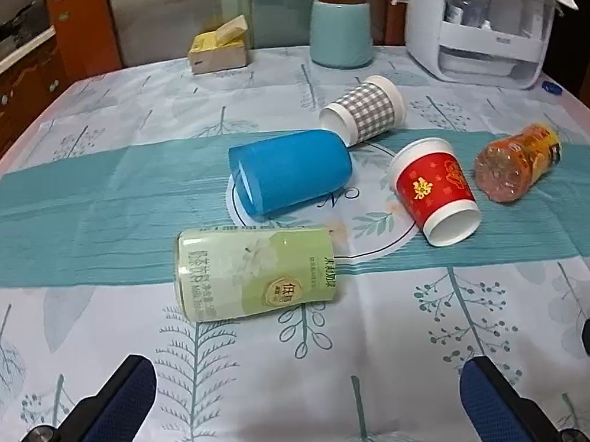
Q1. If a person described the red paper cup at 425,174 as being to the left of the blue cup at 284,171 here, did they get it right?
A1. no

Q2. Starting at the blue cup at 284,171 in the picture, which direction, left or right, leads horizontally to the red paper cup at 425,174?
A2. right

